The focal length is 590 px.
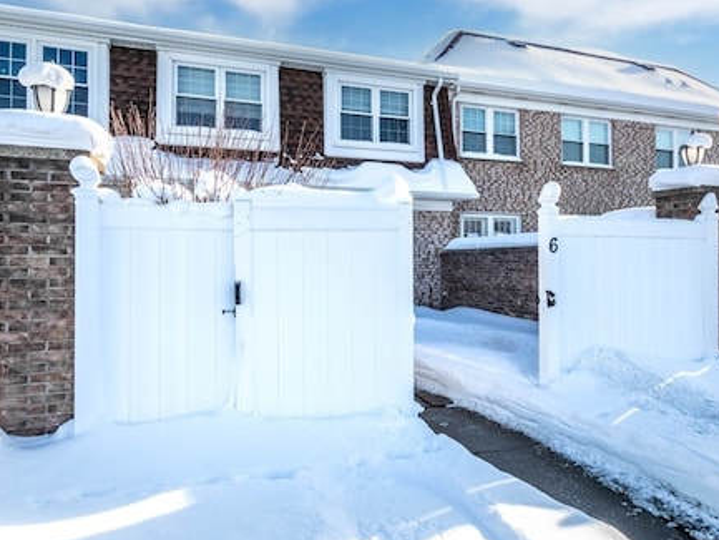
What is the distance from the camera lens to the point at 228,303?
472 cm

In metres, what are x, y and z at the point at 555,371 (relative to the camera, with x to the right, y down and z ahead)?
(1.91, 0.99, 5.66)

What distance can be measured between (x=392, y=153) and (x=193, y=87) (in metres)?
4.12

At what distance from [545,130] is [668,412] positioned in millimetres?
10747

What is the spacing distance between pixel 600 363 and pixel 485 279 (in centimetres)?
511

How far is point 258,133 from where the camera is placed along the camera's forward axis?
37.6ft

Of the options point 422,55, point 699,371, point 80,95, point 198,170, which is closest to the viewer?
point 699,371

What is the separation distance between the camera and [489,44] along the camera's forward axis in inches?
665

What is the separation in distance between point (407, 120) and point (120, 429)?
1004 cm

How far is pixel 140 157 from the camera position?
9384 millimetres

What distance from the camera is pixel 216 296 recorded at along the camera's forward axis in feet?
15.4

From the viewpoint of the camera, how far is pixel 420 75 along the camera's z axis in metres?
12.9

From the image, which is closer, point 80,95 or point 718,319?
point 718,319

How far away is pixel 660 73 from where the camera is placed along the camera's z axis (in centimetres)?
1882

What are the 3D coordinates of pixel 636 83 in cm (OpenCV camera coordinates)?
(814, -544, 1733)

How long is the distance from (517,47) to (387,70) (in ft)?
21.2

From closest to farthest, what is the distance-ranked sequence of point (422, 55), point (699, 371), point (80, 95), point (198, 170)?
point (699, 371), point (198, 170), point (80, 95), point (422, 55)

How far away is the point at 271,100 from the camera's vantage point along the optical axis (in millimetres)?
11848

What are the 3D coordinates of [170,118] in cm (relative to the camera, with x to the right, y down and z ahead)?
(-347, -277, 1119)

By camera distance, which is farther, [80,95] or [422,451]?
[80,95]

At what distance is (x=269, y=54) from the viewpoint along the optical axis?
11.8m

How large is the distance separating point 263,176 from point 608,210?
9541 millimetres

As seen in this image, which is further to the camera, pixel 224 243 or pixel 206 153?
pixel 206 153
